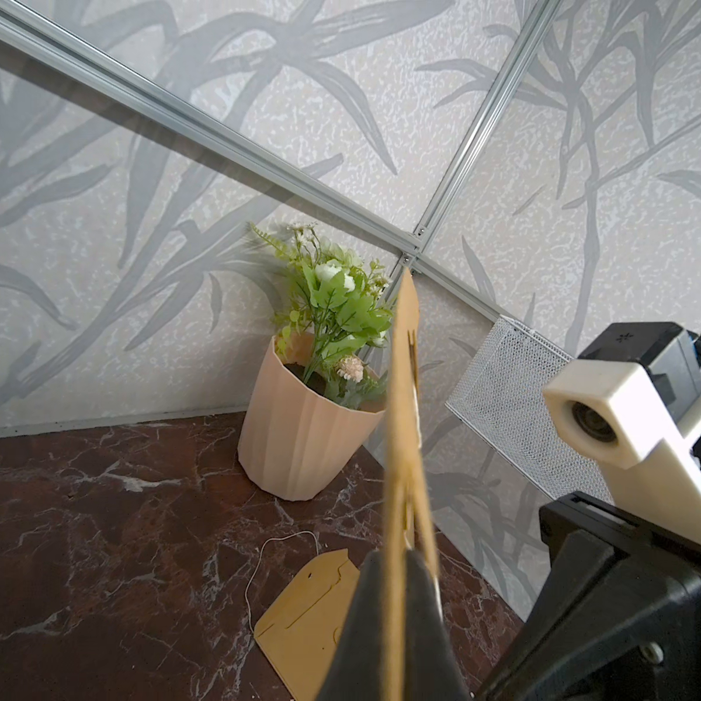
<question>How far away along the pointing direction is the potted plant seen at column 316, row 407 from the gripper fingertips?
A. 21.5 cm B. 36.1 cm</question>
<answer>B</answer>
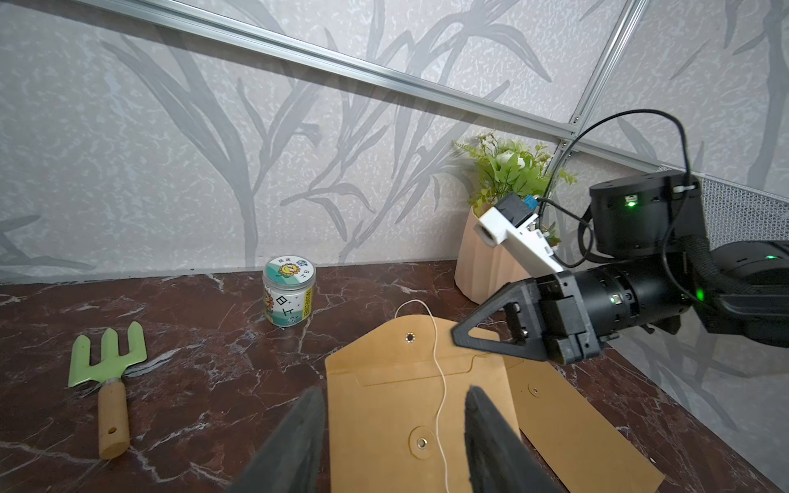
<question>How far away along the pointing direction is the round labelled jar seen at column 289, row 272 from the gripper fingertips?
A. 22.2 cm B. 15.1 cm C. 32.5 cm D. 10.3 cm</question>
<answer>C</answer>
